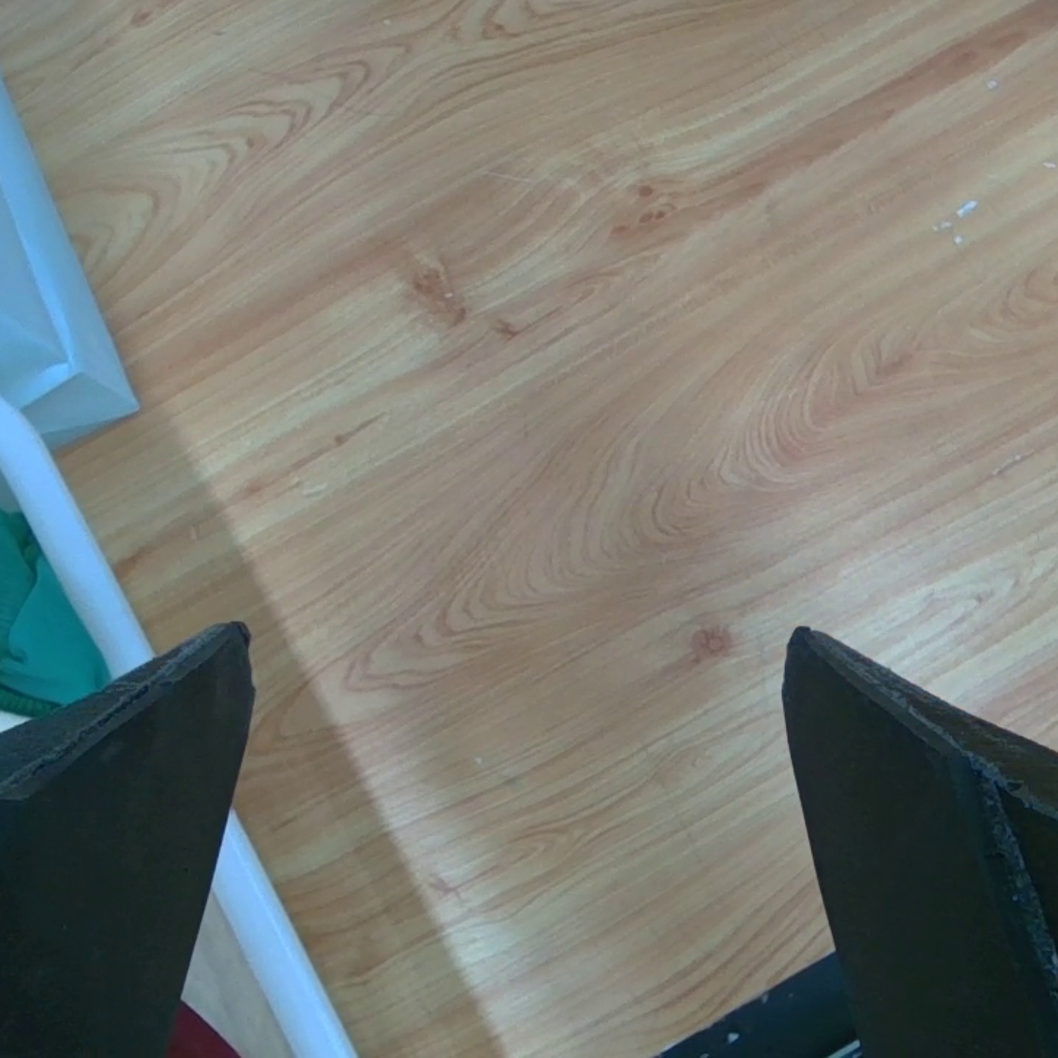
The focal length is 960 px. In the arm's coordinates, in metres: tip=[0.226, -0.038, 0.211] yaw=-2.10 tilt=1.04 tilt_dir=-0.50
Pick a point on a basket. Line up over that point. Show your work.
Basket: pixel (40, 473)
Going straight down, the gripper lands at: (545, 681)
Offset right in the picture ≈ -0.133 m
Offset up in the picture ≈ 0.052 m
Picture right, in the arm's axes = (cos(yaw), sin(yaw)) = (cos(-2.10), sin(-2.10)) = (-0.505, -0.863)
Picture up, in the arm's axes = (-sin(yaw), cos(yaw)) = (0.863, -0.505)
Move = offset right × picture right + offset up × picture up = -0.133 × (-0.505, -0.863) + 0.052 × (0.863, -0.505) = (0.112, 0.089) m
Goal = tip + move = (0.226, -0.038) + (0.112, 0.089) = (0.338, 0.051) m
Length of the move = √(0.112² + 0.089²) = 0.143 m
Already lined up (within 0.02 m)? 0.143 ≥ 0.02, so no
